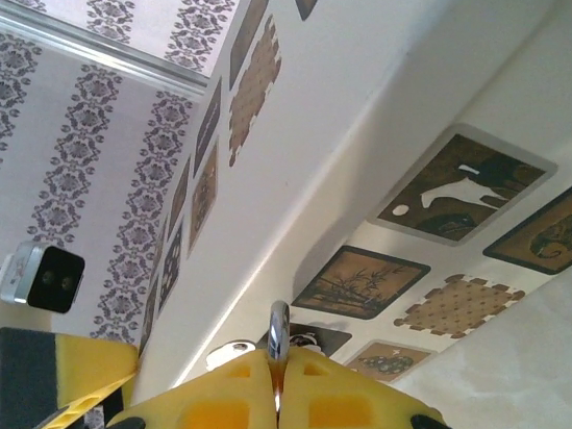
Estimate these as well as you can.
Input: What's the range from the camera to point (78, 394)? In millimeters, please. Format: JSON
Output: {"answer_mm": 183}
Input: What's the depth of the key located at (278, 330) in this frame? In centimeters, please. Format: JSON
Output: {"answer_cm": 8.8}
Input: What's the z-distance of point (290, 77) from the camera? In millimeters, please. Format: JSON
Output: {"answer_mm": 101}
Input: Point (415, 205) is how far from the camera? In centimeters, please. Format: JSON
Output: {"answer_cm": 8.7}
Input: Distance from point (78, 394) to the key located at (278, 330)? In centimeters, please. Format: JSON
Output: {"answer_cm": 14.6}
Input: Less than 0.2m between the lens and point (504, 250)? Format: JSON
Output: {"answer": true}
